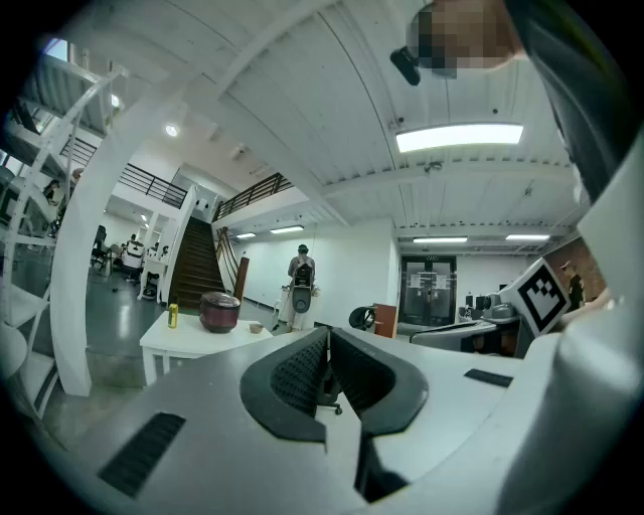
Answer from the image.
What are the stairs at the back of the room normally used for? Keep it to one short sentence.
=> They are used for walking up and down between floors.
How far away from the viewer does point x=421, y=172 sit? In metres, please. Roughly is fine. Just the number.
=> 1.6
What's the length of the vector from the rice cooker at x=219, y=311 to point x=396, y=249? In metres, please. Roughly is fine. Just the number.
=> 4.1
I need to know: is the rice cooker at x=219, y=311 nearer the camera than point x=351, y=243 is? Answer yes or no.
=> yes
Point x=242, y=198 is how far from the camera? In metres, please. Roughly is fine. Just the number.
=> 4.8
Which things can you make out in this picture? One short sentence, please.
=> I can see a black gripper, a white table with a dark red pot-like appliance and a yellow can, a staircase, ceiling lights, and a few people.
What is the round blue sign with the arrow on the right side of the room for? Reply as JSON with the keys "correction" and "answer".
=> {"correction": "The marker on the right is a black and white square pattern, not a round blue sign with an arrow.", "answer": "It looks like a fiducial marker, which cameras use to work out position."}
